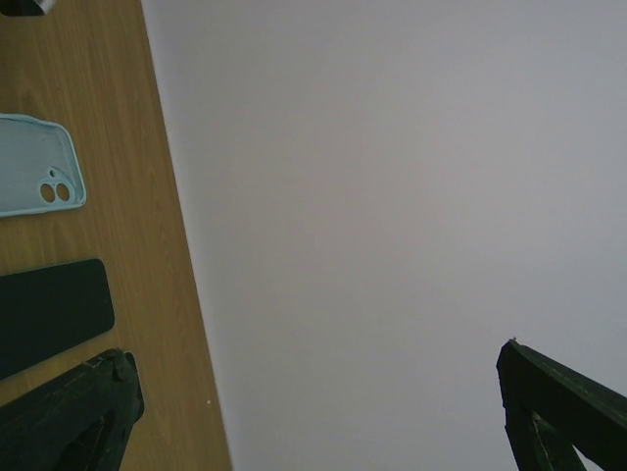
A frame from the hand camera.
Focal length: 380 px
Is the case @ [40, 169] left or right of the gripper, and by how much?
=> Left by 9.1 inches.
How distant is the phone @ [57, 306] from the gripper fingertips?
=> 11.8 inches.
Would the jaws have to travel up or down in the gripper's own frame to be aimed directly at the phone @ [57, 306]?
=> Down.
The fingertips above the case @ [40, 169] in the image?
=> No.
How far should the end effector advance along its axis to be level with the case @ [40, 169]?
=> 9.5 inches.
